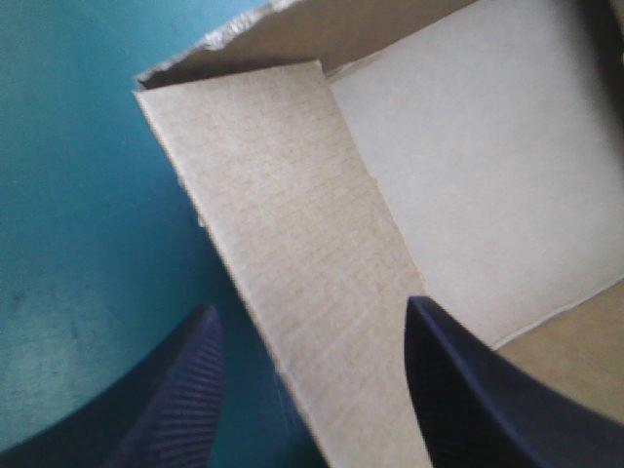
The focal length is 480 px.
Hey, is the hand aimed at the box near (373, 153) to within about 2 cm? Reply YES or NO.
NO

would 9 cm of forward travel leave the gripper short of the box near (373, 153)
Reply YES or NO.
YES

